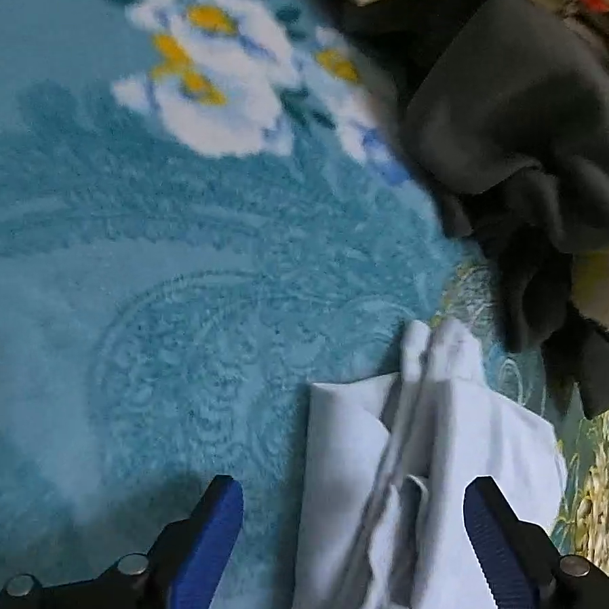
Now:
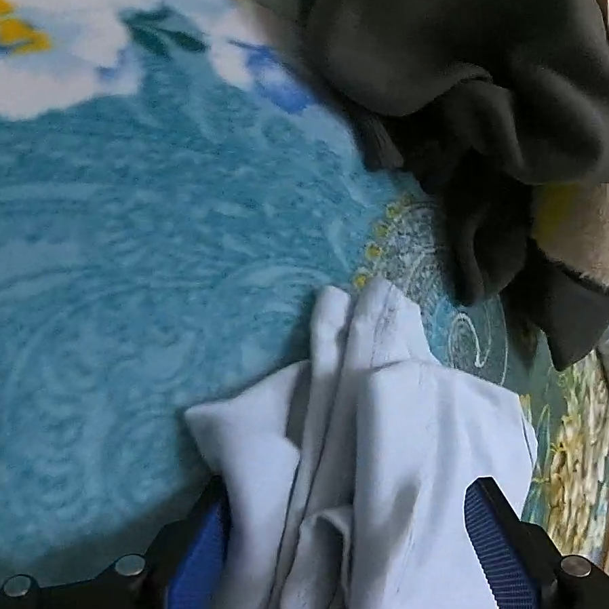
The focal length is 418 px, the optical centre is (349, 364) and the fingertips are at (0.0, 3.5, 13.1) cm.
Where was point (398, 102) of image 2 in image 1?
[470, 183]
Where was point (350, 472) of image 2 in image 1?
[429, 451]
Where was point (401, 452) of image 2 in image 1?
[465, 443]
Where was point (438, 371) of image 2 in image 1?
[490, 393]
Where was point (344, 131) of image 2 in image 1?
[429, 203]
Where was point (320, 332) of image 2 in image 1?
[408, 352]
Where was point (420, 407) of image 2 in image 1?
[477, 415]
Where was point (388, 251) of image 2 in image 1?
[457, 301]
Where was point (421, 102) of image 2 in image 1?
[488, 185]
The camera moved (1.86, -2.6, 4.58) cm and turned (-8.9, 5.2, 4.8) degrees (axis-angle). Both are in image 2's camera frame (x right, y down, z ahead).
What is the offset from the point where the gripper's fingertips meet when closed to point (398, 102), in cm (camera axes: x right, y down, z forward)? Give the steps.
Same point in image 1: (470, 183)
Lens distortion: too large to triangulate
Depth ≈ 14.4 cm
Right of the camera ≈ 2.0 cm
Down from the camera ≈ -10.6 cm
From the fingertips = (right, down, depth) - fingertips = (2.0, -10.6, 14.4) - (0.0, 3.5, 13.1) = (2.0, -14.1, 1.3) cm
Between the fingers? no
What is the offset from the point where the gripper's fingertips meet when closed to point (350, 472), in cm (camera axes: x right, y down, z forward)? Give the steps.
Same point in image 1: (429, 451)
Lens distortion: small
Corrected for the turn = (429, 451) rotated by (8.9, -5.2, -4.8) degrees = (393, 379)
Parallax in y = 379 - 472 = -93 px
Pixels from centre = 379 - 364 = 15 px
Depth = (focal length * move down - pixels from centre * move ahead) / parallax = (418 * (-2.6) - 15 * 4.58) / (-93) = (-1086.8 - 68.7) / (-93) = -1155.5 / (-93) = 12.4 cm
Right of the camera = (x - centre x) * depth / focal length = (350 - 349) * 12.4 / 418 = 0.0 cm
Down from the camera = (y - centre y) * depth / focal length = (472 - 364) * 12.4 / 418 = 3.2 cm
From the fingertips = (right, down, depth) - fingertips = (0.0, 3.2, 12.4) - (0.0, 3.5, 13.1) = (0.0, -0.3, -0.7) cm
Between the fingers? yes
